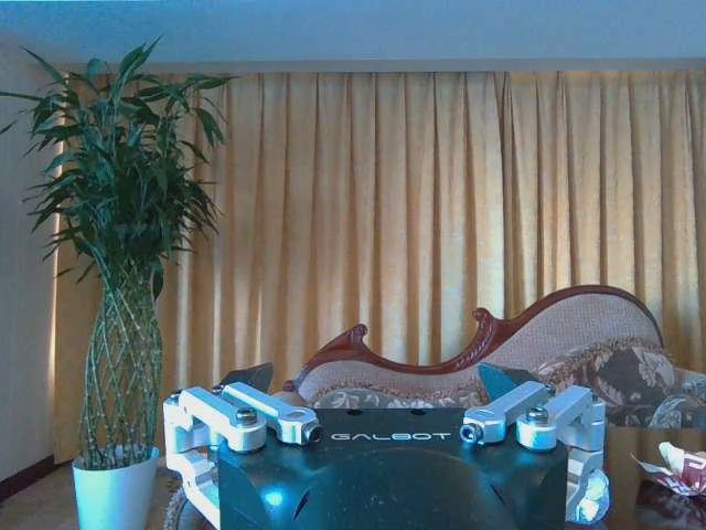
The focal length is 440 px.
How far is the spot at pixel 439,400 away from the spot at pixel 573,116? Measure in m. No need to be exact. 1.9 m
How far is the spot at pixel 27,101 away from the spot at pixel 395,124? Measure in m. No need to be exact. 2.0 m
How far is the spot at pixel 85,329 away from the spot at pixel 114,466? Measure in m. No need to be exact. 1.0 m
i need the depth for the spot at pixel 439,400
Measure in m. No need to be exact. 1.7 m
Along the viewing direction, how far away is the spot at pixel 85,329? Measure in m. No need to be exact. 2.5 m
